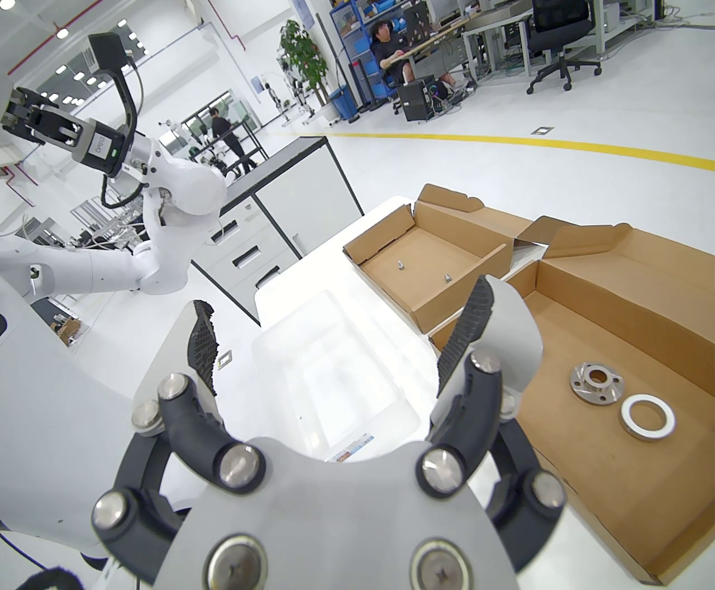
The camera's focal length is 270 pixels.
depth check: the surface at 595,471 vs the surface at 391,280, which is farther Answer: The surface at 391,280 is farther.
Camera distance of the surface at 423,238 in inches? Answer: The camera is 27.0 in from the surface at 423,238.
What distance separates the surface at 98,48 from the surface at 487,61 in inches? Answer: Roughly 194.4 in in a straight line.
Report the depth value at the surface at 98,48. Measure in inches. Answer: Somewhere near 10.1 in.
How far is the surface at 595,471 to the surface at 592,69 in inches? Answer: Estimated: 150.9 in.
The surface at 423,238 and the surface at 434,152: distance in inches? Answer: Estimated: 96.0 in.
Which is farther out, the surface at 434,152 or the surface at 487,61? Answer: The surface at 487,61 is further.
